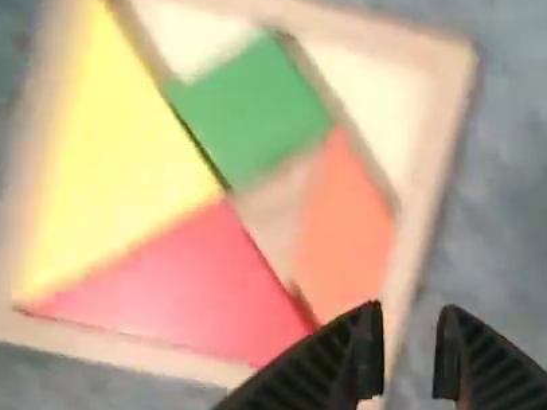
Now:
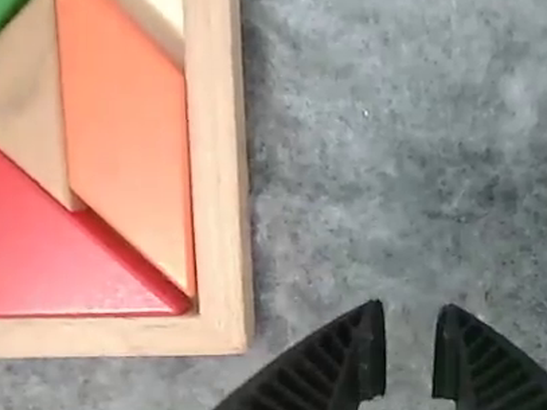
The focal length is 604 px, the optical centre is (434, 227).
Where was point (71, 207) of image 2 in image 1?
[289, 291]
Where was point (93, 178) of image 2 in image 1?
[310, 276]
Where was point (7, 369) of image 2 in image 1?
[187, 391]
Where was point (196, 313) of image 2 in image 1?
hidden
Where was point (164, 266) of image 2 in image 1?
hidden
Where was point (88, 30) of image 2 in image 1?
[339, 178]
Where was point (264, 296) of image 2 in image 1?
[392, 381]
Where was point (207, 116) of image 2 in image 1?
[401, 253]
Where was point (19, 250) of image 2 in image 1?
[241, 313]
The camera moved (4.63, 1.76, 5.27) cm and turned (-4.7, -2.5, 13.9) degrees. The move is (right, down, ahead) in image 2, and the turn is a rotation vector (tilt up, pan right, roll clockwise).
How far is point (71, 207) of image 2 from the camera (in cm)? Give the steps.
In image 1: (289, 291)
Lens distortion: small
Without the rotation = (289, 291) rotated by (4.7, 2.5, -13.9) degrees = (331, 271)
Shift in x = 331 - 71 = 260 px
Pixels from centre = 331 - 434 = -103 px
Depth = (focal length × move right - pixels from centre × move ahead) / shift = (604 × 4.63 - (-103) × 5.27) / 260 = (2796.52 - (-542.81)) / 260 = 3339.33 / 260 = 12.8 cm
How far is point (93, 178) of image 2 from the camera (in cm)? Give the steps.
In image 1: (310, 276)
Lens distortion: small
Without the rotation = (310, 276) rotated by (4.7, 2.5, -13.9) degrees = (347, 251)
Shift in x = 347 - 93 = 254 px
Pixels from centre = 347 - 434 = -87 px
Depth = (focal length × move right - pixels from centre × move ahead) / shift = (604 × 4.63 - (-87) × 5.27) / 254 = (2796.52 - (-458.49)) / 254 = 3255.01 / 254 = 12.8 cm
